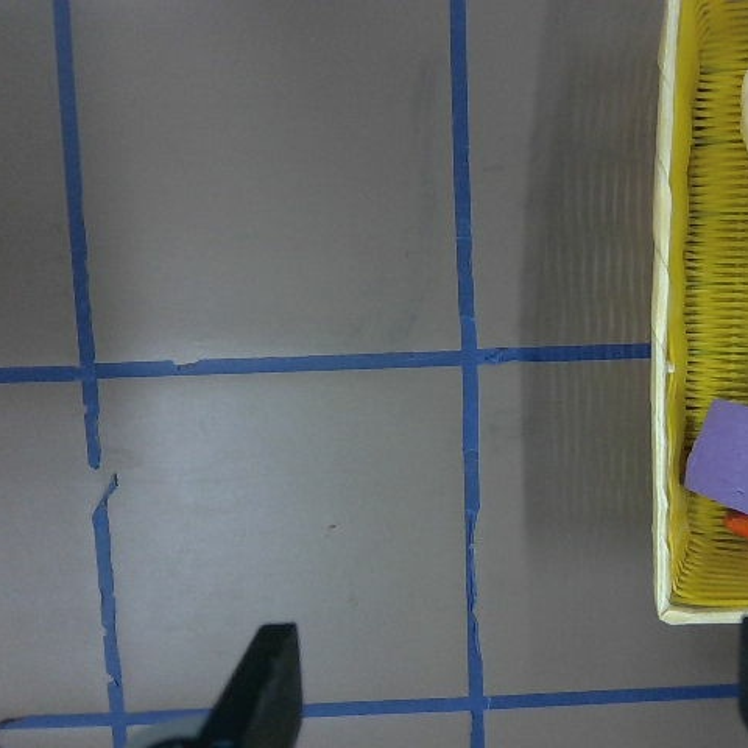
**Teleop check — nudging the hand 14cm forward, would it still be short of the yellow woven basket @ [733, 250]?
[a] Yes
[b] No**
[a] Yes

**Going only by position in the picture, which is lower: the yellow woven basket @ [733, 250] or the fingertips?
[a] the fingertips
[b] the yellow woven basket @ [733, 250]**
[a] the fingertips

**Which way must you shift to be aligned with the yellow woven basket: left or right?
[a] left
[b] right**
[b] right

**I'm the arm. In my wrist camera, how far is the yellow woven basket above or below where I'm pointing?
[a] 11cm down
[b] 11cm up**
[b] 11cm up

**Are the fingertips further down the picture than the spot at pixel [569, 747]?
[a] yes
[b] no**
[b] no

